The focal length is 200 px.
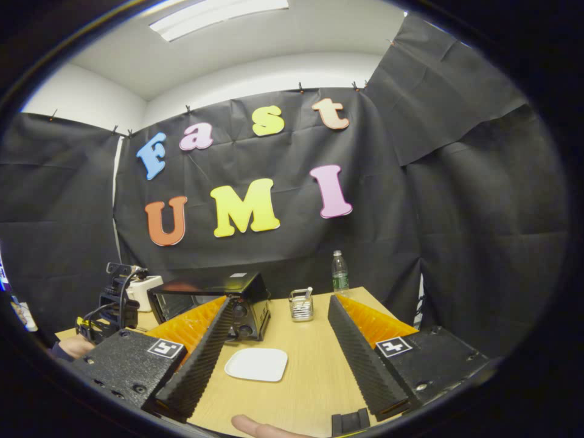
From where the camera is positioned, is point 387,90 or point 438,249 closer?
point 438,249

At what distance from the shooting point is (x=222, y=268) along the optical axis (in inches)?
37.49

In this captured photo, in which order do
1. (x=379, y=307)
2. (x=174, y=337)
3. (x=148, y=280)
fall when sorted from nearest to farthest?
(x=174, y=337)
(x=379, y=307)
(x=148, y=280)

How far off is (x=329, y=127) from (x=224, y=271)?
1.120 metres

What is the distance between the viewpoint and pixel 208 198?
1023mm

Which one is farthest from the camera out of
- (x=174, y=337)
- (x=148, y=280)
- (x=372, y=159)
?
(x=372, y=159)

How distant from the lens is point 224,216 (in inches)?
39.47

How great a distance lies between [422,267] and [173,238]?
4.623 feet

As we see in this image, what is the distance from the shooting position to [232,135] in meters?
1.089

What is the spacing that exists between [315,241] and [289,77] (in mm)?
1495

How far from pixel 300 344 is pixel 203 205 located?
3.000 feet

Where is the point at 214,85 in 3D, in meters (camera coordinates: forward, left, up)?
(1.285, 0.677, 1.404)

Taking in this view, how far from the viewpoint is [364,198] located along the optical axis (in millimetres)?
976

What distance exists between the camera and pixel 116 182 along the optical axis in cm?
100.4

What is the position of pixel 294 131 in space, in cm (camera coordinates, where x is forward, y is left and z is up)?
(108.6, -2.5, 60.9)

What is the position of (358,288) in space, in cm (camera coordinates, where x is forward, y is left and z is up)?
(78.2, -29.7, -34.6)

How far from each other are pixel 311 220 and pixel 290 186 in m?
0.235

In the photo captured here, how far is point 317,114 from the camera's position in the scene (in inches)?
43.10

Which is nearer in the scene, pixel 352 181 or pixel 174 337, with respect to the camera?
pixel 174 337

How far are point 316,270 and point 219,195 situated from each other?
2.252 feet

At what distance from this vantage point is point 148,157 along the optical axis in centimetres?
106.4

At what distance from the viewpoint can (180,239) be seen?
0.976m

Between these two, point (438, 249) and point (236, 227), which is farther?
point (236, 227)
